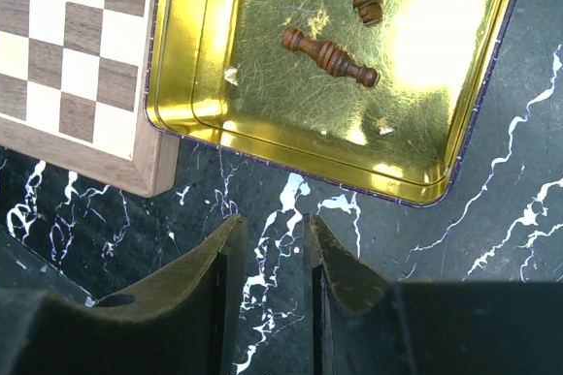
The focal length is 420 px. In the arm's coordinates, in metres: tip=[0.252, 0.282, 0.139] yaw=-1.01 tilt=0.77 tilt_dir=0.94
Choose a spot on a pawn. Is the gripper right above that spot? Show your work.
Pawn: pixel (328, 55)
Spot straight below the gripper: (321, 188)
Error right in the image ~ -0.006 m
Error up in the image ~ 0.068 m
Image right, in the arm's axes = (cos(yaw), sin(yaw)) = (cos(-1.01), sin(-1.01)) = (0.532, -0.847)
Image up, in the arm's axes = (-sin(yaw), cos(yaw)) = (0.847, 0.532)
Move = error right * image right + error up * image up = -0.006 * (0.532, -0.847) + 0.068 * (0.847, 0.532) = (0.054, 0.041) m
Goal = tip + move = (0.252, 0.282) + (0.054, 0.041) = (0.306, 0.323) m
Length of the move = sqrt(0.054**2 + 0.041**2) = 0.068 m
Lined up (within 0.02 m)? 0.068 >= 0.02, so no
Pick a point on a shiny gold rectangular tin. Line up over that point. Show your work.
Shiny gold rectangular tin: pixel (243, 94)
Spot straight below the gripper: (321, 188)
Error right in the image ~ -0.066 m
Error up in the image ~ 0.047 m
Image right, in the arm's axes = (cos(yaw), sin(yaw)) = (cos(-1.01), sin(-1.01)) = (0.532, -0.847)
Image up, in the arm's axes = (-sin(yaw), cos(yaw)) = (0.847, 0.532)
Move = error right * image right + error up * image up = -0.066 * (0.532, -0.847) + 0.047 * (0.847, 0.532) = (0.005, 0.081) m
Goal = tip + move = (0.252, 0.282) + (0.005, 0.081) = (0.257, 0.363) m
Length of the move = sqrt(0.005**2 + 0.081**2) = 0.081 m
Already lined up (within 0.02 m)? 0.081 >= 0.02, so no
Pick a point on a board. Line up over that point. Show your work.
Board: pixel (16, 21)
Spot straight below the gripper: (321, 188)
Error right in the image ~ -0.227 m
Error up in the image ~ 0.100 m
Image right, in the arm's axes = (cos(yaw), sin(yaw)) = (cos(-1.01), sin(-1.01)) = (0.532, -0.847)
Image up, in the arm's axes = (-sin(yaw), cos(yaw)) = (0.847, 0.532)
Move = error right * image right + error up * image up = -0.227 * (0.532, -0.847) + 0.100 * (0.847, 0.532) = (-0.036, 0.245) m
Goal = tip + move = (0.252, 0.282) + (-0.036, 0.245) = (0.216, 0.527) m
Length of the move = sqrt((-0.036)**2 + 0.245**2) = 0.248 m
Already lined up (within 0.02 m)? 0.248 >= 0.02, so no
